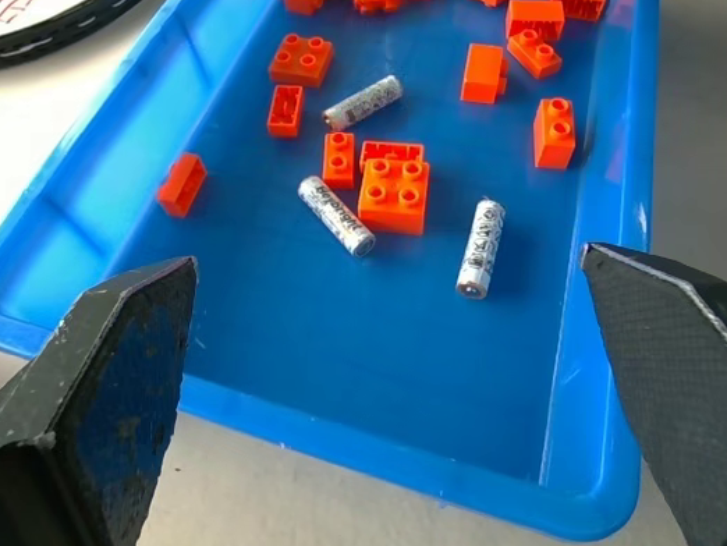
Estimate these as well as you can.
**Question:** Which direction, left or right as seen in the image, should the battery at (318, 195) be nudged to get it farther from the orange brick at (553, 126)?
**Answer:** left

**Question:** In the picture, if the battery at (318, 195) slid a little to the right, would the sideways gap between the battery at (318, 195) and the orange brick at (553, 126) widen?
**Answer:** no

